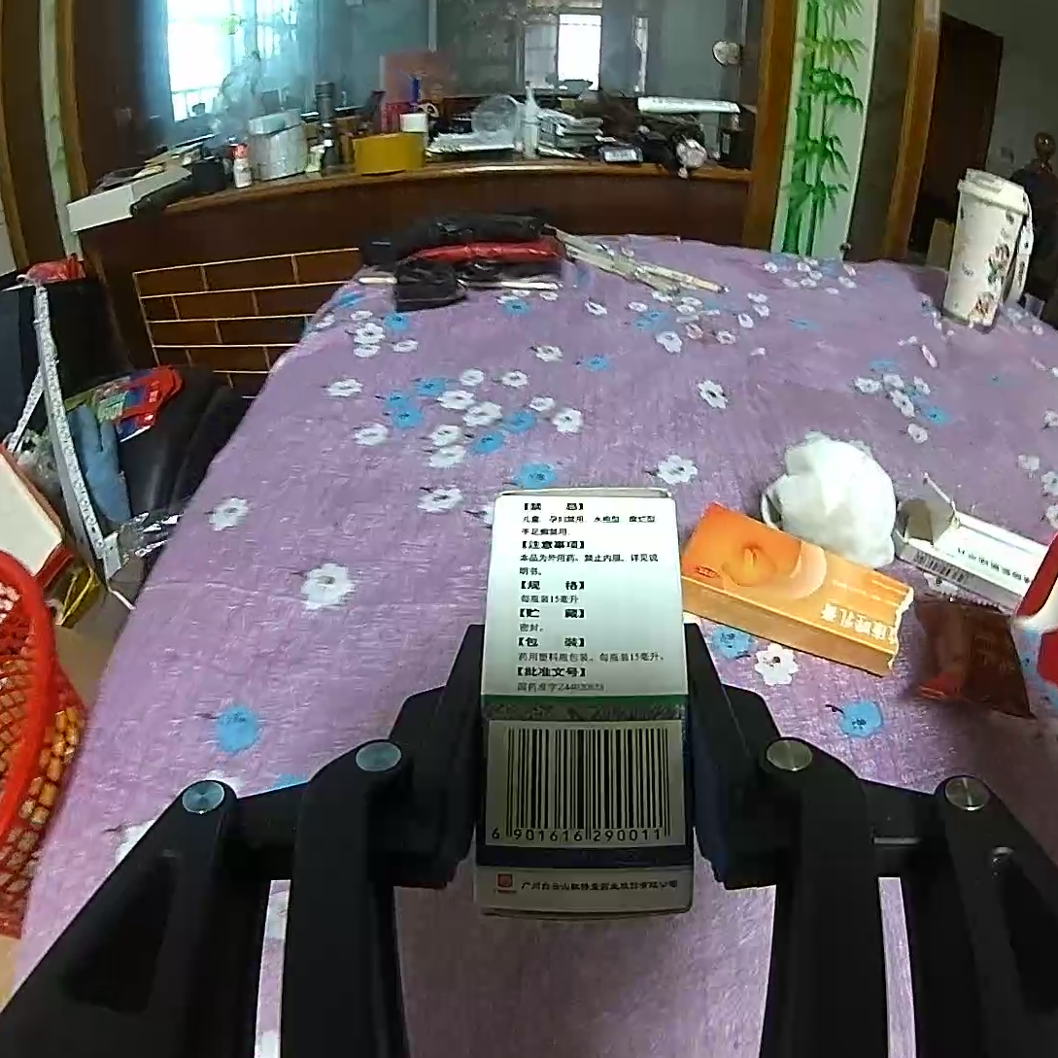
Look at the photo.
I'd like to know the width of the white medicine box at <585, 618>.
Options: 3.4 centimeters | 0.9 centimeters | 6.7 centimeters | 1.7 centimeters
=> 3.4 centimeters
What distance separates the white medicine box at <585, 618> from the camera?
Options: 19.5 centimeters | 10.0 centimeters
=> 10.0 centimeters
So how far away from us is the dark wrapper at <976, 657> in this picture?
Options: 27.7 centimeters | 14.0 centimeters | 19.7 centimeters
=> 19.7 centimeters
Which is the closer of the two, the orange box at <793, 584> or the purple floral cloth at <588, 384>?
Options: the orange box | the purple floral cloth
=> the orange box
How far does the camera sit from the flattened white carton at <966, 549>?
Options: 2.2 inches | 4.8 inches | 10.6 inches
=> 10.6 inches
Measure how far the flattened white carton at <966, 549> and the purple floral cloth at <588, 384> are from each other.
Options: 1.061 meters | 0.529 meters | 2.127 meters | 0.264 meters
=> 0.264 meters
